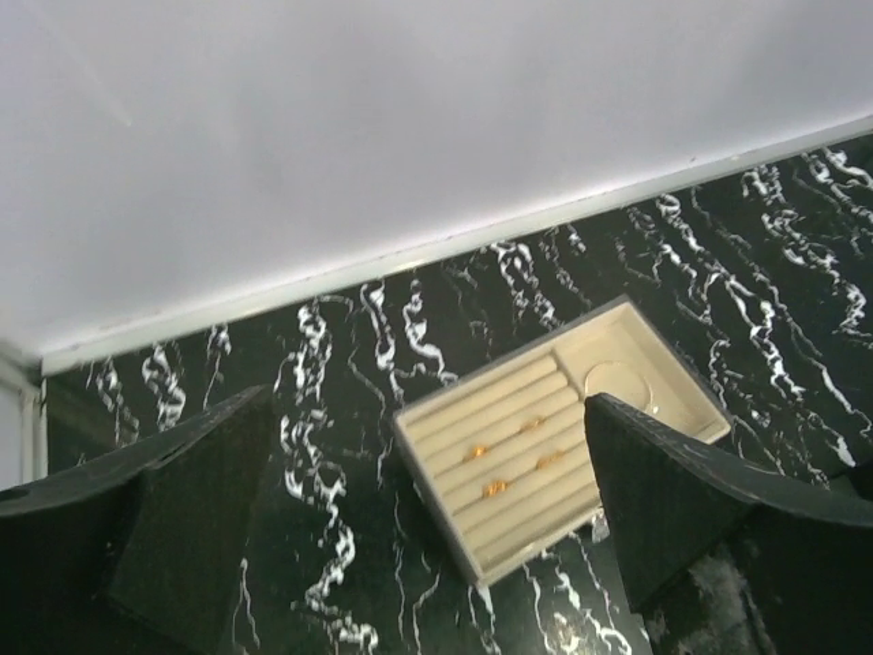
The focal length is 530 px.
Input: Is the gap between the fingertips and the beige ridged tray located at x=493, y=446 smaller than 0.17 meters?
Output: No
